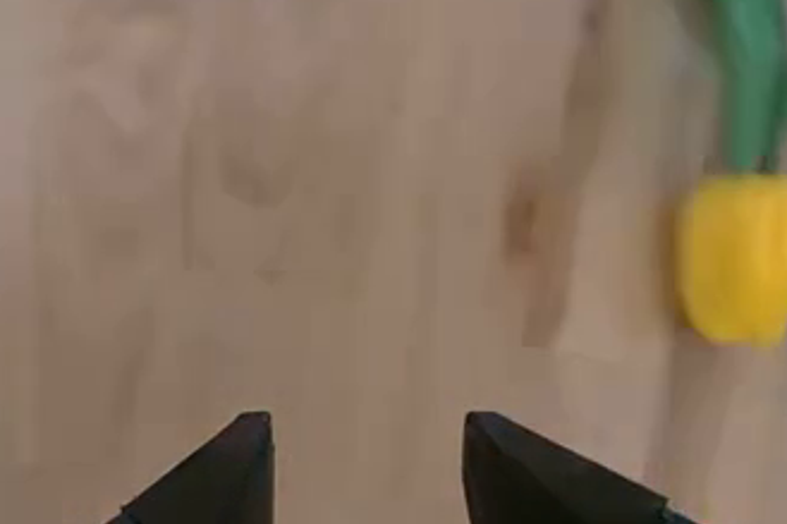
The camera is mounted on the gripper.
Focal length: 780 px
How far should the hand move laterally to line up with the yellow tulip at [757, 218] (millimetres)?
Right by 99 mm

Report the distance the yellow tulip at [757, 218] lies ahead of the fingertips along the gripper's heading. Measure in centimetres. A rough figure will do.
Around 9 cm

